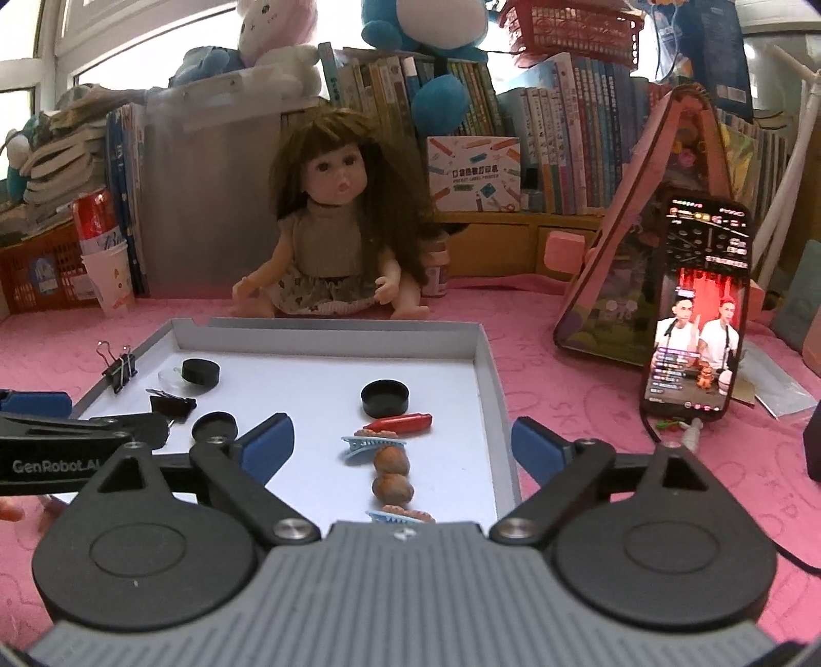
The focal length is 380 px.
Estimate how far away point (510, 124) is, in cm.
45.9
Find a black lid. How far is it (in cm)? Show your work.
Pixel: (385, 398)
Edges: (361, 401), (408, 395)
Size in the image = sqrt((408 - 361)^2 + (401 - 395)^2) = 47 px
True size: about 3.4 cm
Distance = focal length * true size / size in the image = 380 * 3.4 / 47 = 27.5 cm
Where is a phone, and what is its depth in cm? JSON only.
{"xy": [693, 318], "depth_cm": 22.5}
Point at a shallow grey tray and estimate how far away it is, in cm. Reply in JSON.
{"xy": [493, 380], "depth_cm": 25.1}
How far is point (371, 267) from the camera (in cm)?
39.8
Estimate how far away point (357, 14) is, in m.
0.426
